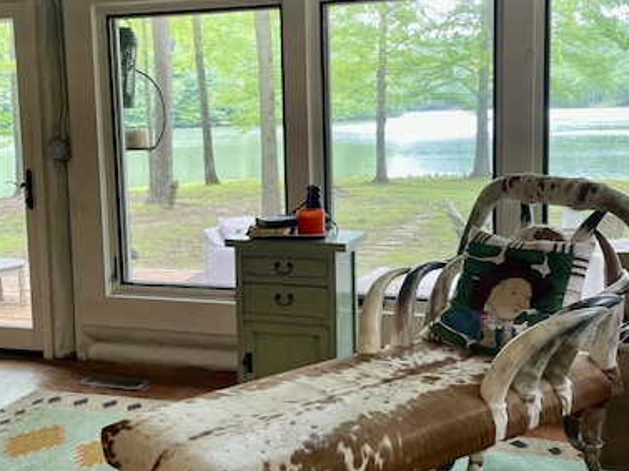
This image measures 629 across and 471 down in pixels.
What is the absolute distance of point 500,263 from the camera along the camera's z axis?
2280 millimetres

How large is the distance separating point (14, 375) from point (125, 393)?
720 millimetres

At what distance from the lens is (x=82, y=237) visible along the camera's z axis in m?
3.68

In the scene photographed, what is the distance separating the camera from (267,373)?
2.76 m

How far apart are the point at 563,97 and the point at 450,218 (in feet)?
2.42

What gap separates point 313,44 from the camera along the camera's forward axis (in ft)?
10.6

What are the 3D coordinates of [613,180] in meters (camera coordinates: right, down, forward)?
(1.32, -0.24, 3.03)

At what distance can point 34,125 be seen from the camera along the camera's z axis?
3.65 meters

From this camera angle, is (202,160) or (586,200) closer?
(586,200)

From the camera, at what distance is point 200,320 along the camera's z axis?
3.56 m

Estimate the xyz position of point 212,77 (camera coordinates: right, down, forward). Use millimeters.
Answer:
(-519, -804, 3480)

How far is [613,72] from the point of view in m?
2.92

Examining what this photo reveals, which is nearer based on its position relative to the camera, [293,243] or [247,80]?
[293,243]

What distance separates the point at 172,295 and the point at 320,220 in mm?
1282

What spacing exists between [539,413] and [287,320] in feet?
3.58

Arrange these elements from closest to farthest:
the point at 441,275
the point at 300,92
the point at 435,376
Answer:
the point at 435,376, the point at 441,275, the point at 300,92

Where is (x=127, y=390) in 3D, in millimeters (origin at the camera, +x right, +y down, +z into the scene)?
(-882, 726, 3319)

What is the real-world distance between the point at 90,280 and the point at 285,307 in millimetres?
1481

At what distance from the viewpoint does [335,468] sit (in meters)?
1.53

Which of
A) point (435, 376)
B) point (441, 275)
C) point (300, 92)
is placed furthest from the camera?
point (300, 92)

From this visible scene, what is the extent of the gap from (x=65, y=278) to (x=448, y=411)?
8.75 feet

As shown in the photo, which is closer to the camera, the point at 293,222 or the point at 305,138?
the point at 293,222

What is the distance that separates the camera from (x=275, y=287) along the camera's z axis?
268 centimetres
